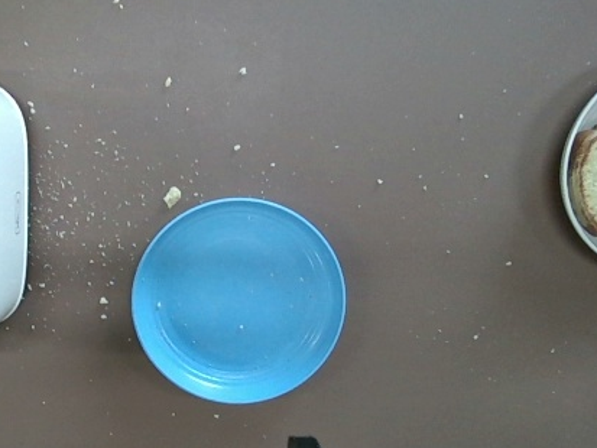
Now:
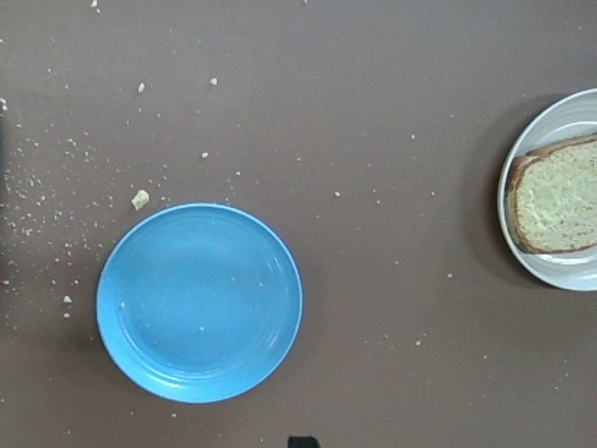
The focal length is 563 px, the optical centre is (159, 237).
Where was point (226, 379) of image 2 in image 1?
[268, 378]
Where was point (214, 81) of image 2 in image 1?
[243, 71]
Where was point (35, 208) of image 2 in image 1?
[67, 210]
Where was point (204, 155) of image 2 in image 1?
[236, 148]
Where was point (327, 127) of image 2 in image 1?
[366, 112]
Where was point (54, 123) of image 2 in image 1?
[82, 123]
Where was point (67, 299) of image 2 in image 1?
[103, 301]
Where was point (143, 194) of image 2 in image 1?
[175, 191]
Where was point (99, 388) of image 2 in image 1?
[139, 389]
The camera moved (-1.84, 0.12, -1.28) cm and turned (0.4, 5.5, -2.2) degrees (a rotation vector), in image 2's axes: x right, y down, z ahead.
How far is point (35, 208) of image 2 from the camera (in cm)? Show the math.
In image 1: (67, 210)
Lens distortion: small
With the camera's turn undone = (67, 210) rotated by (-0.4, -5.5, 2.2) degrees = (12, 209)
Shift in x = 12 - 35 = -23 px
Pixels from centre = 12 - 159 = -147 px
Depth = (focal length × move right - pixels from centre × move ahead) / shift = (563 × (-1.84) - (-147) × (-1.28)) / (-23) = (-1035.92 - 188.16) / (-23) = -1224.08 / (-23) = 53.2 cm
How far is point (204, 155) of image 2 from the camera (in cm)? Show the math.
In image 1: (236, 148)
Lens distortion: small
With the camera's turn undone = (236, 148) rotated by (-0.4, -5.5, 2.2) degrees = (185, 155)
Shift in x = 185 - 204 = -19 px
Pixels from centre = 185 - 159 = 26 px
Depth = (focal length × move right - pixels from centre × move ahead) / shift = (563 × (-1.84) - 26 × (-1.28)) / (-19) = (-1035.92 - (-33.28)) / (-19) = -1002.64 / (-19) = 52.8 cm
